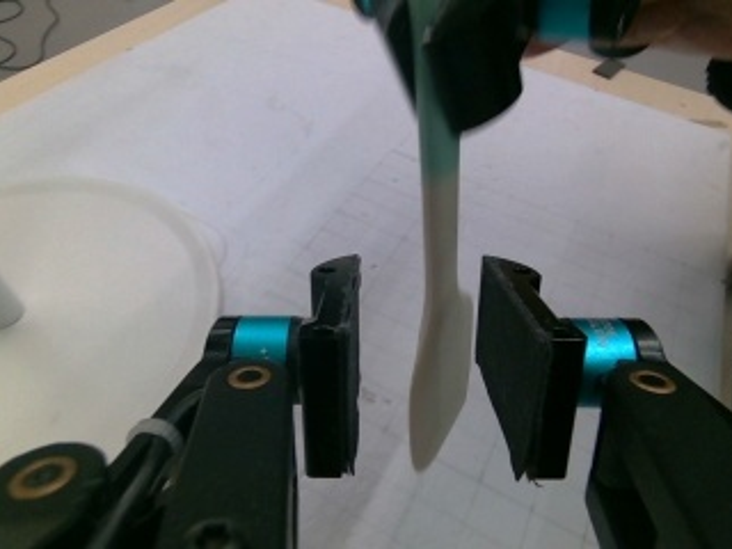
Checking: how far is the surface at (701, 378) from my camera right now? around 26.2 centimetres
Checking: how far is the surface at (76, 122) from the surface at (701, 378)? around 44.0 centimetres
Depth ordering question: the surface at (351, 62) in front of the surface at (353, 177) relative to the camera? nope
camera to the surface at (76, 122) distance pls around 36.6 centimetres
